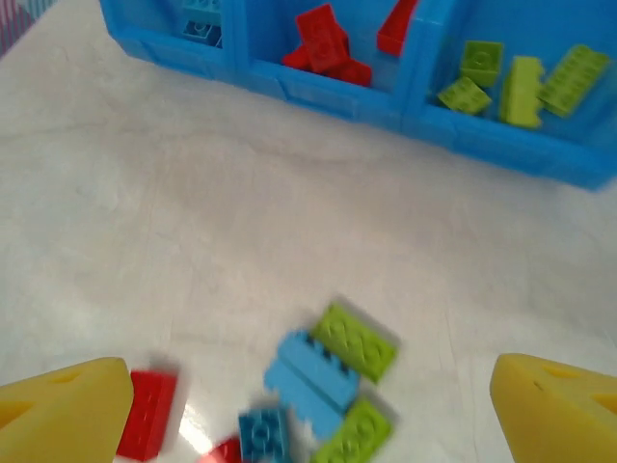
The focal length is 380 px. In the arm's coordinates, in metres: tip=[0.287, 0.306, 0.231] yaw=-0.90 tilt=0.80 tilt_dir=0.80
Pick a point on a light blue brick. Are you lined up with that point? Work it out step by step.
Light blue brick: pixel (303, 352)
Spot straight below the gripper: (346, 367)
Offset right in the picture ≈ -0.031 m
Offset up in the picture ≈ 0.011 m
Picture right, in the arm's axes = (cos(yaw), sin(yaw)) = (cos(-0.90), sin(-0.90)) = (0.622, -0.783)
Picture up, in the arm's axes = (-sin(yaw), cos(yaw)) = (0.783, 0.622)
Move = offset right × picture right + offset up × picture up = -0.031 × (0.622, -0.783) + 0.011 × (0.783, 0.622) = (-0.011, 0.031) m
Target = tip + move = (0.287, 0.306) + (-0.011, 0.031) = (0.276, 0.337) m
Length of the move = √((-0.011)² + 0.031²) = 0.033 m
Lined up (within 0.02 m)? 0.033 ≥ 0.02, so no
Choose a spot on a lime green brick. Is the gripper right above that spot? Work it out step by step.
Lime green brick: pixel (345, 337)
Spot straight below the gripper: (346, 367)
Offset right in the picture ≈ 0.000 m
Offset up in the picture ≈ 0.023 m
Picture right, in the arm's axes = (cos(yaw), sin(yaw)) = (cos(-0.90), sin(-0.90)) = (0.622, -0.783)
Picture up, in the arm's axes = (-sin(yaw), cos(yaw)) = (0.783, 0.622)
Move = offset right × picture right + offset up × picture up = 0.000 × (0.622, -0.783) + 0.023 × (0.783, 0.622) = (0.018, 0.014) m
Target = tip + move = (0.287, 0.306) + (0.018, 0.014) = (0.305, 0.320) m
Length of the move = √(0.018² + 0.014²) = 0.023 m
Lined up (within 0.02 m)? 0.023 ≥ 0.02, so no
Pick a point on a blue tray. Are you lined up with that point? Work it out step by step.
Blue tray: pixel (573, 149)
Spot straight below the gripper: (346, 367)
Offset right in the picture ≈ 0.166 m
Offset up in the picture ≈ 0.140 m
Picture right, in the arm's axes = (cos(yaw), sin(yaw)) = (cos(-0.90), sin(-0.90)) = (0.622, -0.783)
Picture up, in the arm's axes = (-sin(yaw), cos(yaw)) = (0.783, 0.622)
Move = offset right × picture right + offset up × picture up = 0.166 × (0.622, -0.783) + 0.140 × (0.783, 0.622) = (0.213, -0.043) m
Target = tip + move = (0.287, 0.306) + (0.213, -0.043) = (0.500, 0.263) m
Length of the move = √(0.213² + (-0.043)²) = 0.217 m
Lined up (within 0.02 m)? 0.217 ≥ 0.02, so no
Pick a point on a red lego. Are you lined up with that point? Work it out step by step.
Red lego: pixel (152, 386)
Spot straight below the gripper: (346, 367)
Offset right in the picture ≈ -0.154 m
Offset up in the picture ≈ -0.013 m
Picture right, in the arm's axes = (cos(yaw), sin(yaw)) = (cos(-0.90), sin(-0.90)) = (0.622, -0.783)
Picture up, in the arm's axes = (-sin(yaw), cos(yaw)) = (0.783, 0.622)
Move = offset right × picture right + offset up × picture up = -0.154 × (0.622, -0.783) + (-0.013) × (0.783, 0.622) = (-0.106, 0.112) m
Target = tip + move = (0.287, 0.306) + (-0.106, 0.112) = (0.181, 0.418) m
Length of the move = √((-0.106)² + 0.112²) = 0.154 m
Lined up (within 0.02 m)? 0.154 ≥ 0.02, so no
